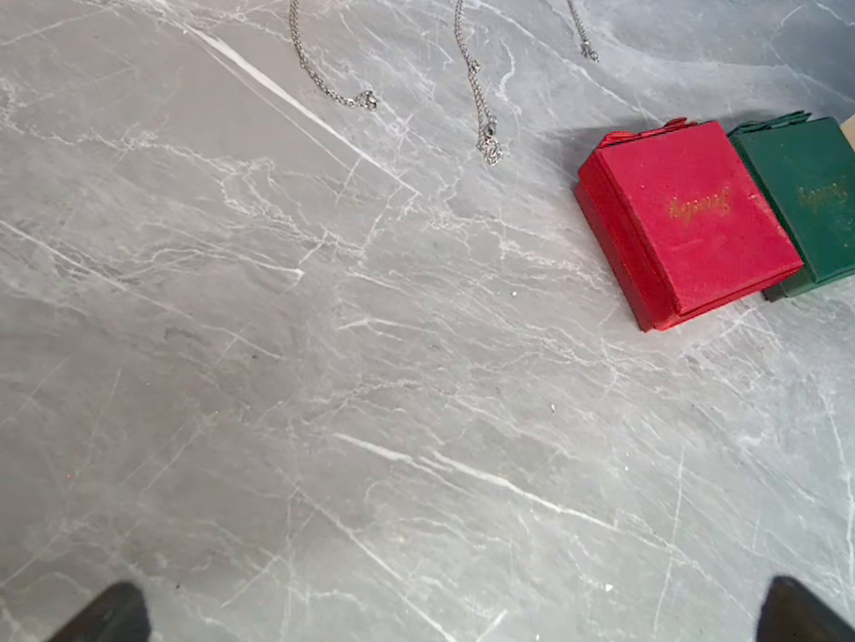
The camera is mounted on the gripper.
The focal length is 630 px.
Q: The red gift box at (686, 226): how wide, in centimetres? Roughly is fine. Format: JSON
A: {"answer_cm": 9}
